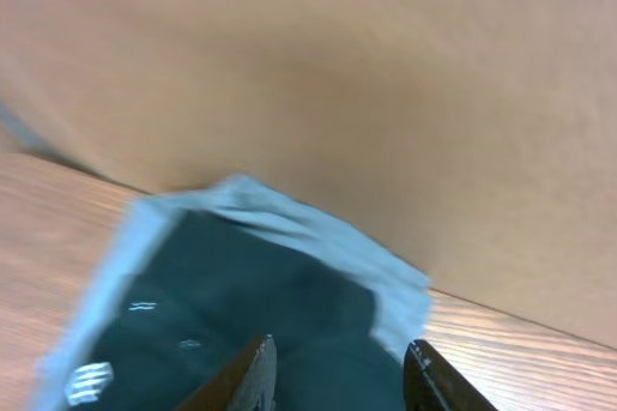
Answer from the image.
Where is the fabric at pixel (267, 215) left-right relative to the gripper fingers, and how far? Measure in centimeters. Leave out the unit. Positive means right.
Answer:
-6.1
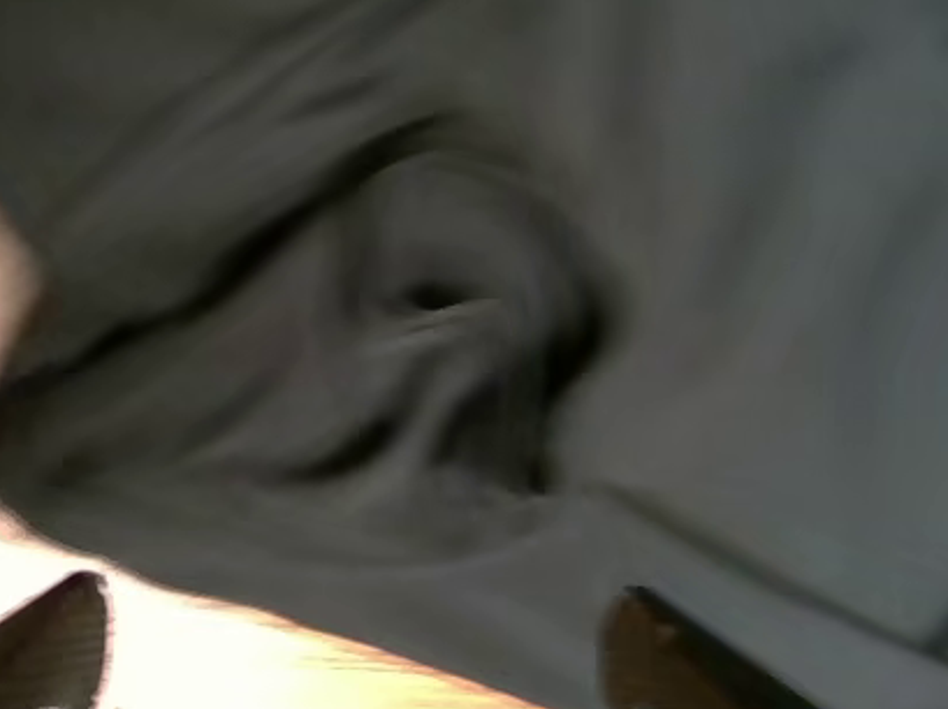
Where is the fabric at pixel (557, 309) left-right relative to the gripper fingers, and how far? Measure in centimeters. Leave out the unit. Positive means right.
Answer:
6.9
